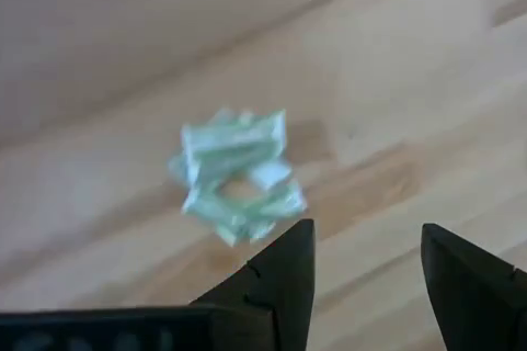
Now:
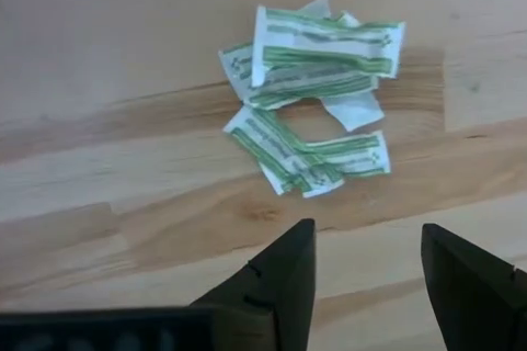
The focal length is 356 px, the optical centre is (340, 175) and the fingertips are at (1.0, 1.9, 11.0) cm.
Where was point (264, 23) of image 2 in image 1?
[189, 136]
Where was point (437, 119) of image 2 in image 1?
[329, 163]
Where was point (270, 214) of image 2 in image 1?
[230, 260]
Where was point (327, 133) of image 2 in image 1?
[255, 193]
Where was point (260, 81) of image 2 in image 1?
[196, 172]
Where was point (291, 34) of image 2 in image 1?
[211, 137]
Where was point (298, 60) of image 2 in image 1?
[219, 152]
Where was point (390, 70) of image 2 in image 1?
[281, 143]
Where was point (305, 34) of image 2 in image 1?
[219, 135]
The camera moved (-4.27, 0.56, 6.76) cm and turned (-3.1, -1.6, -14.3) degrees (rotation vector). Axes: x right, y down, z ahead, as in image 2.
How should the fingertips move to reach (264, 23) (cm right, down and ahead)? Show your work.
Same point in image 1: (189, 136)
Lens distortion: small
Corrected for the turn = (189, 136) rotated by (3.1, 1.6, 14.3) degrees = (216, 82)
Disparity in y = 82 - 23 = 59 px
Pixels from centre = 82 - 175 = -93 px
Depth = (focal length × move down - pixels from centre × move ahead) / disparity = (356 × 0.56 - (-93) × 6.76) / 59 = (199.36 - (-628.68)) / 59 = 828.04 / 59 = 14.0 cm
Right of the camera = (x - centre x) × depth / focal length = (264 - 340) × 14.0 / 356 = -3.0 cm
Down from the camera = (y - centre y) × depth / focal length = (23 - 175) × 14.0 / 356 = -6.0 cm
From the fingertips = (right, down, depth) - fingertips = (-3.0, -6.0, 14.0) - (1.0, 1.9, 11.0) = (-4.0, -7.9, 3.0) cm
Is that point where the fingertips would close? no
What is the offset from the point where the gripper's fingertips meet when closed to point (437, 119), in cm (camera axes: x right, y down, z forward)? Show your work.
Same point in image 1: (329, 163)
Lens distortion: small
Corrected for the turn = (329, 163) rotated by (3.1, 1.6, 14.3) degrees = (345, 143)
Disparity in x = 345 - 437 = -92 px
Pixels from centre = 345 - 340 = 5 px
Depth = (focal length × move right - pixels from centre × move ahead) / disparity = (356 × (-4.27) - 5 × 6.76) / (-92) = (-1520.12 - 33.8) / (-92) = -1553.92 / (-92) = 16.9 cm
Right of the camera = (x - centre x) × depth / focal length = (437 - 340) × 16.9 / 356 = 4.6 cm
Down from the camera = (y - centre y) × depth / focal length = (119 - 175) × 16.9 / 356 = -2.7 cm
From the fingertips = (right, down, depth) - fingertips = (4.6, -2.7, 16.9) - (1.0, 1.9, 11.0) = (3.6, -4.6, 5.9) cm
Is that point where the fingertips would close? no
